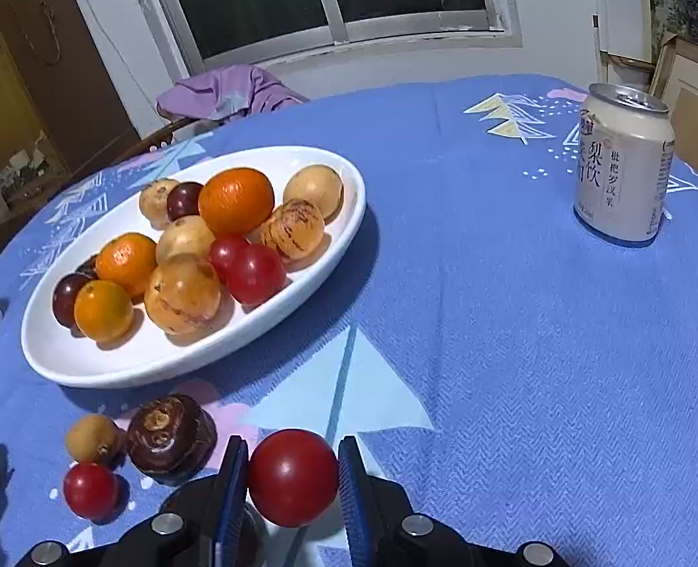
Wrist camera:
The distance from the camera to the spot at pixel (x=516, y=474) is 131 millimetres.
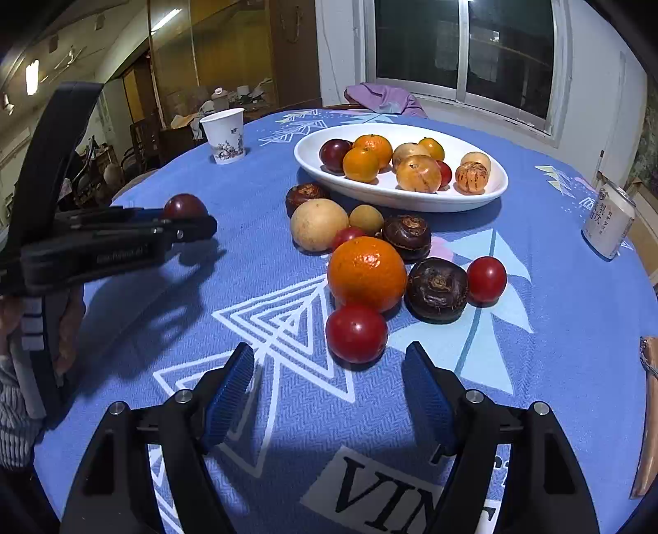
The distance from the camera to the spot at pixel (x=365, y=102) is 949 millimetres.
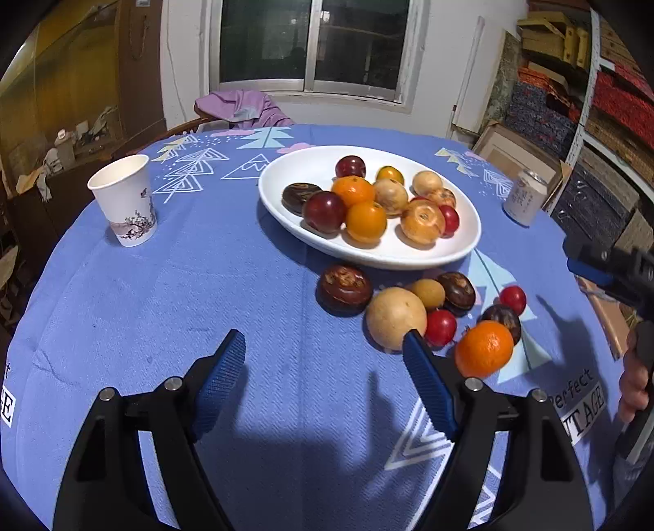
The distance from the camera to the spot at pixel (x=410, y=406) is 141 millimetres.
